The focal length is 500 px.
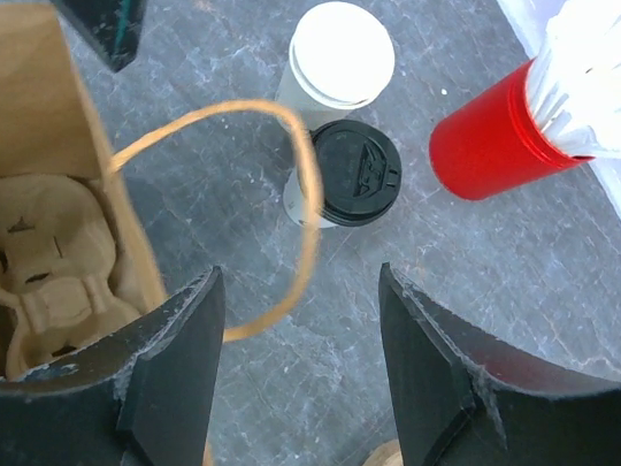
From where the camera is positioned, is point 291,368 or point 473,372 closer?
point 473,372

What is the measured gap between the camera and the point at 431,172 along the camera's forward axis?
567 millimetres

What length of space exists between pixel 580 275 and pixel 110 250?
0.537 metres

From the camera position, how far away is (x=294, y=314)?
0.490 m

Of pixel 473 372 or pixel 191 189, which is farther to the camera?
pixel 191 189

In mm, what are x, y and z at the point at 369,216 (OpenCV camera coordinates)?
(48, -13, 407)

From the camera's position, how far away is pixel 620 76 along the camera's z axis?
16.88 inches

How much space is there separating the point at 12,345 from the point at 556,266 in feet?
1.874

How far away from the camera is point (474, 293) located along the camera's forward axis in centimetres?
55.9

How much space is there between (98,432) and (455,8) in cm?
67.3

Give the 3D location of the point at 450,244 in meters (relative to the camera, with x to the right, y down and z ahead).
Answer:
(0.157, 0.013, 0.559)

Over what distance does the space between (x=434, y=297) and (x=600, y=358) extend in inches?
9.34

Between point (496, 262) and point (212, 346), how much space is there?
506mm

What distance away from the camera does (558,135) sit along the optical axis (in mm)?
413

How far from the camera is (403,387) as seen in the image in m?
0.116

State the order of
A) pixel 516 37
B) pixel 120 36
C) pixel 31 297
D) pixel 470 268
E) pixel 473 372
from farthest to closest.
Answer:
1. pixel 516 37
2. pixel 470 268
3. pixel 31 297
4. pixel 120 36
5. pixel 473 372

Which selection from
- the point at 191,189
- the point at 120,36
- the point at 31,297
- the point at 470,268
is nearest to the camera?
the point at 120,36

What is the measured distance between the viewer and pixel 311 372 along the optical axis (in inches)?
19.14

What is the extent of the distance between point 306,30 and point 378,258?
242 mm

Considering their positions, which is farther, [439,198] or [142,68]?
[439,198]

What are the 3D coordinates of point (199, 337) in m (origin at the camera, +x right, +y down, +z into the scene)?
(-0.025, 0.024, 0.113)

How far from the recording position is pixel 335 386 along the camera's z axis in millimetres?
492

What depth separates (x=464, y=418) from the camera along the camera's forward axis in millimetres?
72
